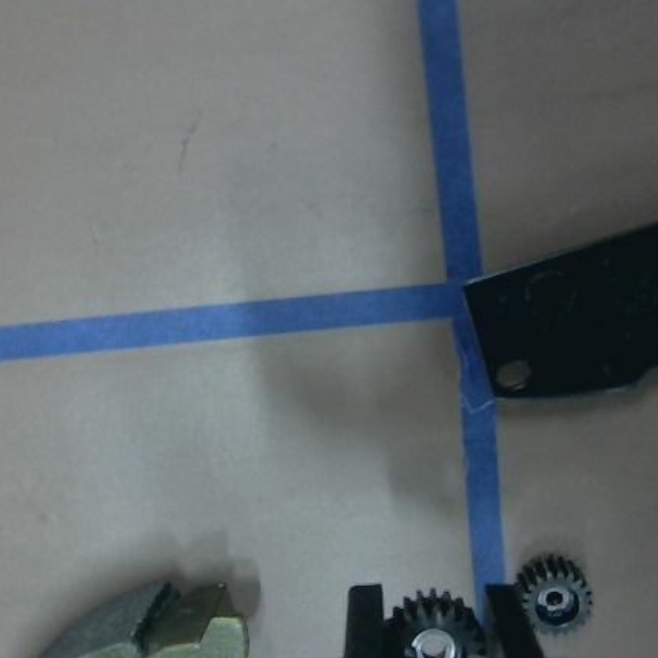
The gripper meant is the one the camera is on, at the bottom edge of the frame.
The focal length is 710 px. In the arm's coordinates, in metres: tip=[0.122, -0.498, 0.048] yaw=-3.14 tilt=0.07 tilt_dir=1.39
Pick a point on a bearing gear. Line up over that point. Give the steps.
Bearing gear: pixel (436, 643)
Where the gripper would land: (432, 628)
Error right in the picture: about 0.001 m
Error up in the picture: about 0.002 m
Picture right, in the arm's axes = (cos(yaw), sin(yaw)) = (cos(-3.14), sin(-3.14)) = (-1.000, -0.002)
Picture up, in the arm's axes = (-sin(yaw), cos(yaw)) = (0.002, -1.000)
Move = error right * picture right + error up * picture up = 0.001 * (-1.000, -0.002) + 0.002 * (0.002, -1.000) = (-0.001, -0.002) m
Goal = tip + move = (0.122, -0.498) + (-0.001, -0.002) = (0.121, -0.500) m
Distance to move = sqrt((-0.001)^2 + (-0.002)^2) = 0.002 m
Already lined up (within 0.02 m)? 0.002 < 0.02, so yes
